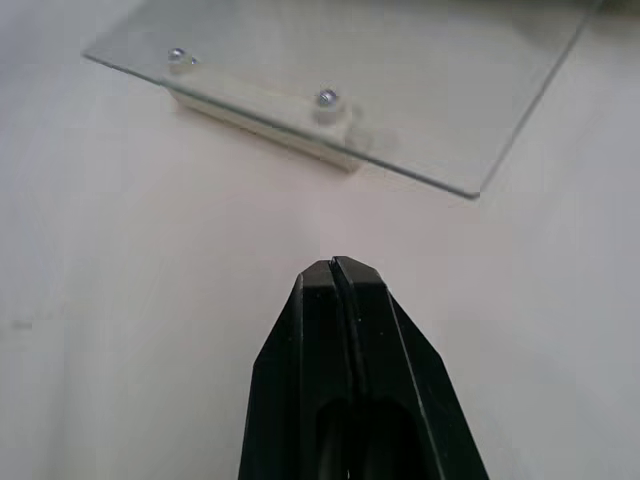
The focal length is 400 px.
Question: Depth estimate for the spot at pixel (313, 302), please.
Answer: 71 millimeters

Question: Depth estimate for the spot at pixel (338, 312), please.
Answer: 69 millimeters

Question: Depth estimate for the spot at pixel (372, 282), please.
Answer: 75 millimeters

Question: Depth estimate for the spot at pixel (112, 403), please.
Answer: 142 millimeters

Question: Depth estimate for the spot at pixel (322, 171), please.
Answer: 174 millimeters

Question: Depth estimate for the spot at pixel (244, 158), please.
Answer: 193 millimeters

